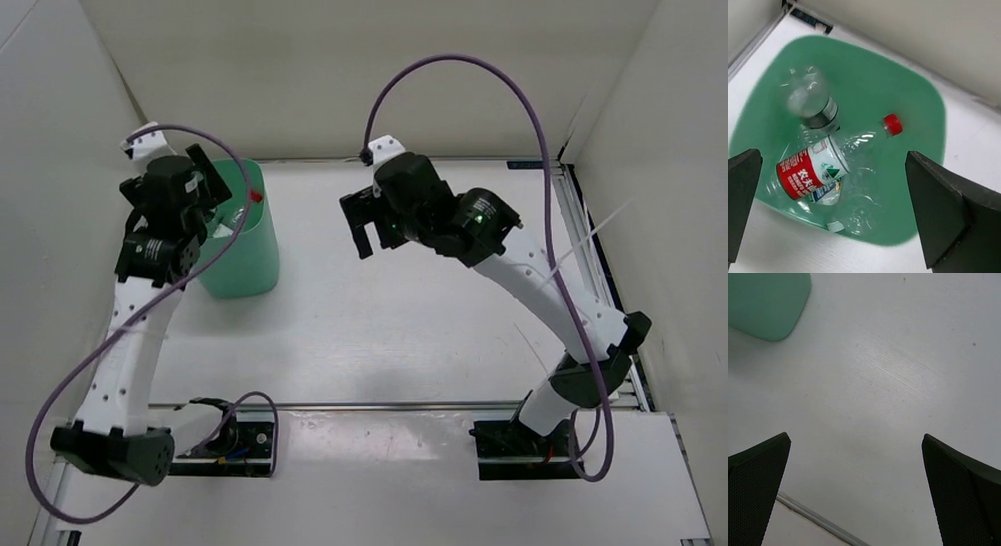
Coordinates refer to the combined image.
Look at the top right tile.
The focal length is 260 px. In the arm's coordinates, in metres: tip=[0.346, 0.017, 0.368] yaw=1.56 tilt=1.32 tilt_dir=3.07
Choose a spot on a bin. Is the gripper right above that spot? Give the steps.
Bin: at (907, 91)
Spot straight below the gripper: (793, 217)
Error right in the picture ≈ 0.120 m
Error up in the picture ≈ 0.135 m
Picture right, in the arm's axes = (cos(yaw), sin(yaw)) = (cos(1.56), sin(1.56)) = (0.011, 1.000)
Picture up, in the arm's axes = (-sin(yaw), cos(yaw)) = (-1.000, 0.011)
Move = error right × picture right + error up × picture up = 0.120 × (0.011, 1.000) + 0.135 × (-1.000, 0.011) = (-0.134, 0.121) m
Goal = tip + move = (0.346, 0.017) + (-0.134, 0.121) = (0.212, 0.138) m
Distance to move = √((-0.134)² + 0.121²) = 0.181 m
Lined up (within 0.02 m)? 0.181 ≥ 0.02, so no
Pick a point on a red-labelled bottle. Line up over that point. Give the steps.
Red-labelled bottle: at (811, 173)
Spot straight below the gripper: (793, 217)
Error right in the picture ≈ 0.014 m
Error up in the picture ≈ 0.046 m
Picture right, in the arm's axes = (cos(yaw), sin(yaw)) = (cos(1.56), sin(1.56)) = (0.011, 1.000)
Picture up, in the arm's axes = (-sin(yaw), cos(yaw)) = (-1.000, 0.011)
Move = error right × picture right + error up × picture up = 0.014 × (0.011, 1.000) + 0.046 × (-1.000, 0.011) = (-0.046, 0.015) m
Goal = tip + move = (0.346, 0.017) + (-0.046, 0.015) = (0.300, 0.032) m
Distance to move = √((-0.046)² + 0.015²) = 0.048 m
Lined up to begin with (within 0.02 m)? 0.048 ≥ 0.02, so no
